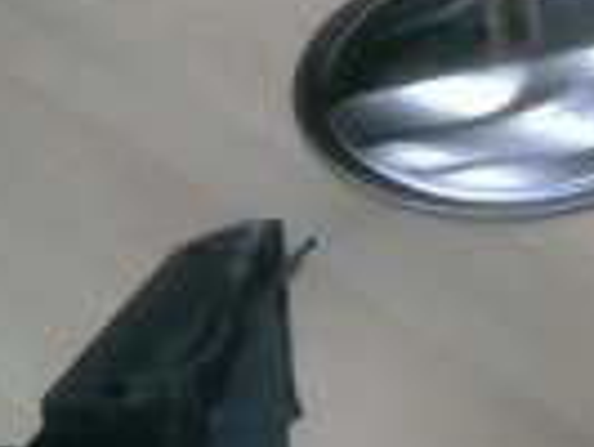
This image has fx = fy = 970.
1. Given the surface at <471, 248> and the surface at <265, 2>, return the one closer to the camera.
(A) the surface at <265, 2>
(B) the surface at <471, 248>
B
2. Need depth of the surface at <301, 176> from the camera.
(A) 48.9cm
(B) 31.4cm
B
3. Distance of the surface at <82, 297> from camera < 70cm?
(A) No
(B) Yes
B
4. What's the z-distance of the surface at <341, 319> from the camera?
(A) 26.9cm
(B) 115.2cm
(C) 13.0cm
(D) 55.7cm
A
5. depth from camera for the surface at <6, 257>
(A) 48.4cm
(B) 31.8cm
B
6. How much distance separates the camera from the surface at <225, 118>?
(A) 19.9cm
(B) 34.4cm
B
